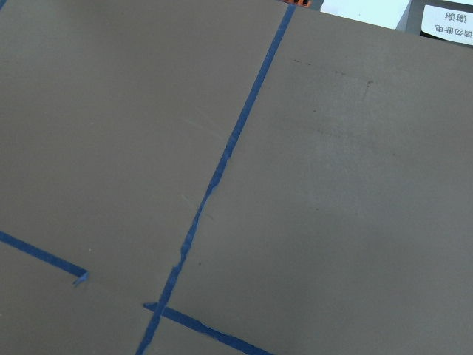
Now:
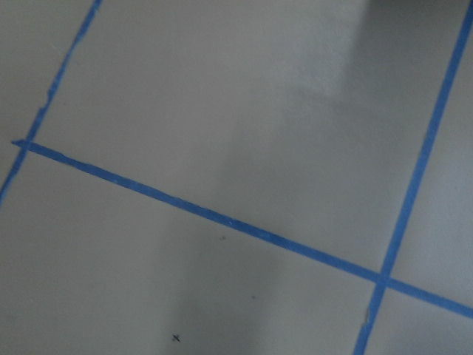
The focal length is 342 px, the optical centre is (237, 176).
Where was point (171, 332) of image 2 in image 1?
out of view
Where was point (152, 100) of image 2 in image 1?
[295, 262]
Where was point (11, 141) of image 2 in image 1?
[143, 304]
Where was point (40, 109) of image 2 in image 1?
[173, 268]
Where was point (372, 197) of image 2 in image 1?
out of view
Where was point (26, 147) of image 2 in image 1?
[159, 312]
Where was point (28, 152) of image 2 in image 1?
[162, 318]
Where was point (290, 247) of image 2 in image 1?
out of view
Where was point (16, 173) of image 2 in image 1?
[150, 343]
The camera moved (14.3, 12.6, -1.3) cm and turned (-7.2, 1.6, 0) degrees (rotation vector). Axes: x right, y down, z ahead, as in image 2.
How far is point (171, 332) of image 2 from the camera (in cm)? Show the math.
Same point in image 1: out of view, so can't triangulate
Depth ~ 33.6 cm
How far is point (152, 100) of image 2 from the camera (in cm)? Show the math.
Same point in image 1: (295, 262)
Lens distortion: small
Corrected for the turn = (295, 262) rotated by (7.2, -1.6, 0) degrees = (284, 217)
Parallax in x = 284 - 152 = 132 px
Pixels from centre = 284 - 237 = 47 px
Depth = (focal length * move right - pixels from centre * move ahead) / parallax = (342 * 14.3 - 47 * (-1.3)) / 132 = (4890.6 - (-61.1)) / 132 = 4951.7 / 132 = 37.5 cm
